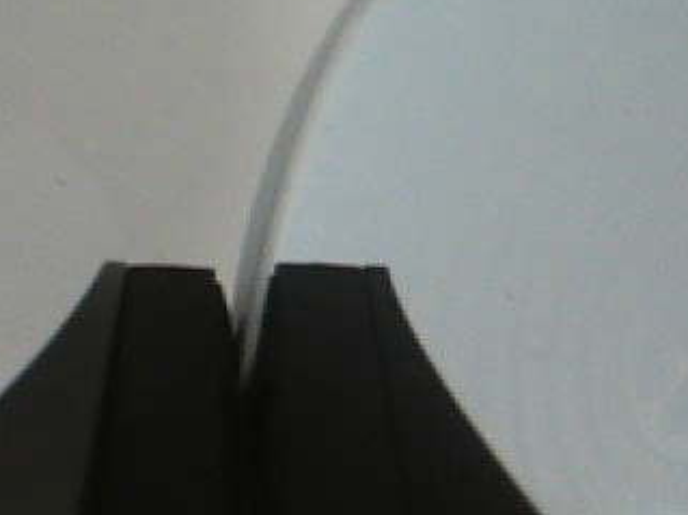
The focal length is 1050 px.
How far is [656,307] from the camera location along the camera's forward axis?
0.18 meters

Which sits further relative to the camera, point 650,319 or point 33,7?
point 33,7

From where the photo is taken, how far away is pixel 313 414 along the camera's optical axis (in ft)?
0.30

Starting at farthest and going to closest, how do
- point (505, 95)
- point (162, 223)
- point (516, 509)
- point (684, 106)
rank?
point (162, 223), point (684, 106), point (505, 95), point (516, 509)

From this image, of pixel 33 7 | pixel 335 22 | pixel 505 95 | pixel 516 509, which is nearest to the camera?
pixel 516 509

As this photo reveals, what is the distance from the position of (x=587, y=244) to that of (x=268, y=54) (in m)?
0.17

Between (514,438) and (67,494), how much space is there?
97 mm

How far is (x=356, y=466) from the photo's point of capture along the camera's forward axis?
0.09 metres

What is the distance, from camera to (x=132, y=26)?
279mm

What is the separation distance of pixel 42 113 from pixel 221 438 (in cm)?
19.0

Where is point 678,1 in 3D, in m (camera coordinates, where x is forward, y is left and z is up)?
(0.176, -0.055, 0.042)

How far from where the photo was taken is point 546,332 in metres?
0.17

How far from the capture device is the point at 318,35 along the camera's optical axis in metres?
0.33

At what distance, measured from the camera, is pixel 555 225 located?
16.5 centimetres

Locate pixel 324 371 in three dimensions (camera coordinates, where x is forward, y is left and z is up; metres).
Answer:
(0.099, 0.002, -0.010)

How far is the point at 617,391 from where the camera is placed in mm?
174

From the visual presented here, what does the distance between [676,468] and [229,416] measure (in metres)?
0.11

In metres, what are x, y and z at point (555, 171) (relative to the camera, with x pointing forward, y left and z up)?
(0.164, -0.032, 0.013)

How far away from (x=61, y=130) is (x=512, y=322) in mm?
146

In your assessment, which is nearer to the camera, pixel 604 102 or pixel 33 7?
pixel 604 102

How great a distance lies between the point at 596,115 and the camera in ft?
0.55

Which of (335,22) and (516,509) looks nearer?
(516,509)
